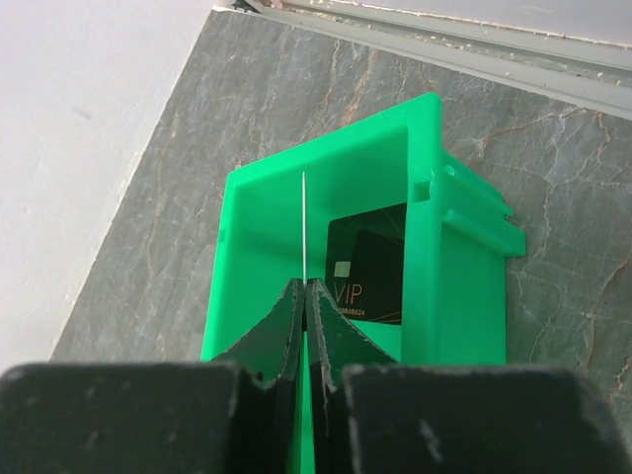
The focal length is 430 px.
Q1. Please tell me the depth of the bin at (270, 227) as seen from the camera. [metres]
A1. 0.221 metres

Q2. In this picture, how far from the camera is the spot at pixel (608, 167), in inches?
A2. 6.6 inches

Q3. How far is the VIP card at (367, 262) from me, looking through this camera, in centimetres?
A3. 21.7 centimetres

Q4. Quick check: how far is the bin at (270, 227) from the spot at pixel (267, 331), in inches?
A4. 5.1 inches

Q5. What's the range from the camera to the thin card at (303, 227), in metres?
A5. 0.214 metres

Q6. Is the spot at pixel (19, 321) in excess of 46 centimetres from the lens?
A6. yes

